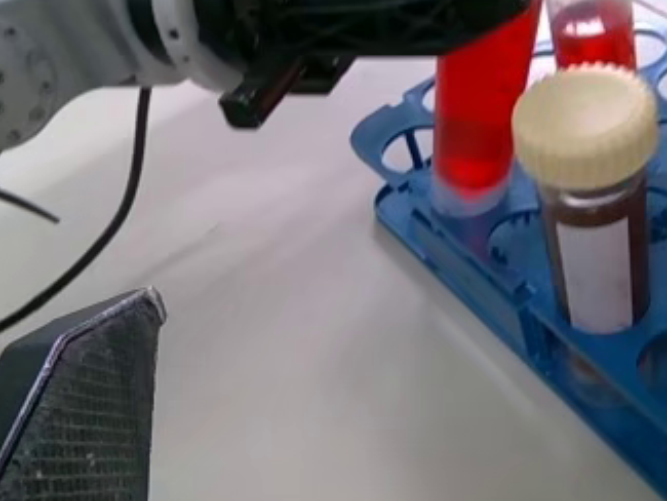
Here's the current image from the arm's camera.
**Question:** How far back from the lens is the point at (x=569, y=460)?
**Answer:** From the viewpoint of this photo, the point at (x=569, y=460) is 10.3 inches away.

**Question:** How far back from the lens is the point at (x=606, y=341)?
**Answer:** From the viewpoint of this photo, the point at (x=606, y=341) is 9.2 inches away.

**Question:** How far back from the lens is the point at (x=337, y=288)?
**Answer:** From the viewpoint of this photo, the point at (x=337, y=288) is 13.4 inches away.

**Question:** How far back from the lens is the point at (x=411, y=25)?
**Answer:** From the viewpoint of this photo, the point at (x=411, y=25) is 9.0 inches away.

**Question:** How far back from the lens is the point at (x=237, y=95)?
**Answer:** From the viewpoint of this photo, the point at (x=237, y=95) is 9.7 inches away.

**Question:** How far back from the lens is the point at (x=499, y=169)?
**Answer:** From the viewpoint of this photo, the point at (x=499, y=169) is 11.0 inches away.

